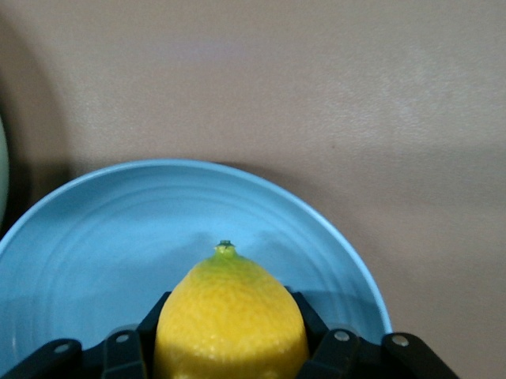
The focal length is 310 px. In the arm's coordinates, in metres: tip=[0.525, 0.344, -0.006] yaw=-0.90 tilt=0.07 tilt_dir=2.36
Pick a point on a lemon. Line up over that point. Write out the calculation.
Lemon: pixel (231, 324)
Spot straight below the gripper: (235, 300)
Error right in the image ≈ 0.007 m
Error up in the image ≈ 0.023 m, after correcting for the viewing angle (in raw pixels, the point is below the landing spot)
Image right, in the arm's axes = (cos(yaw), sin(yaw)) = (cos(-0.90), sin(-0.90)) = (0.622, -0.783)
Image up, in the arm's axes = (-sin(yaw), cos(yaw)) = (0.783, 0.622)
Move = error right · image right + error up · image up = 0.007 · (0.622, -0.783) + 0.023 · (0.783, 0.622) = (0.022, 0.009) m
New position = tip + move = (0.525, 0.344) + (0.022, 0.009) = (0.547, 0.353) m
Length of the move = √(0.022² + 0.009²) = 0.024 m
Lined up before the move (within 0.02 m)? 0.024 ≥ 0.02, so no
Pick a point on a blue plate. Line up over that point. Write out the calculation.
Blue plate: pixel (111, 240)
Spot straight below the gripper: (235, 300)
Error right in the image ≈ -0.060 m
Error up in the image ≈ 0.037 m
Image right, in the arm's axes = (cos(yaw), sin(yaw)) = (cos(-0.90), sin(-0.90)) = (0.622, -0.783)
Image up, in the arm's axes = (-sin(yaw), cos(yaw)) = (0.783, 0.622)
Move = error right · image right + error up · image up = -0.060 · (0.622, -0.783) + 0.037 · (0.783, 0.622) = (-0.008, 0.070) m
New position = tip + move = (0.525, 0.344) + (-0.008, 0.070) = (0.517, 0.414) m
Length of the move = √((-0.008)² + 0.070²) = 0.070 m
Lined up before the move (within 0.02 m)? 0.070 ≥ 0.02, so no
